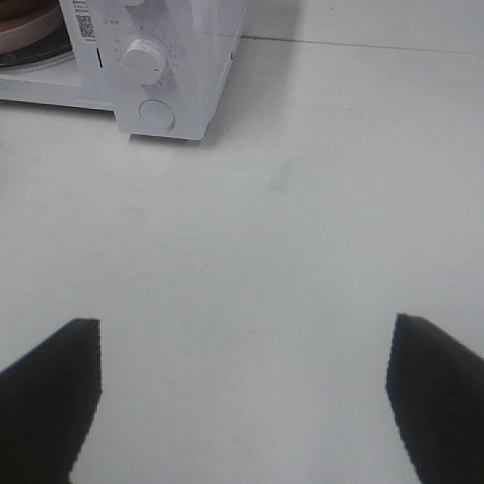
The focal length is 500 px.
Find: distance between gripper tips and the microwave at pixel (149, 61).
roughly 15.1 inches

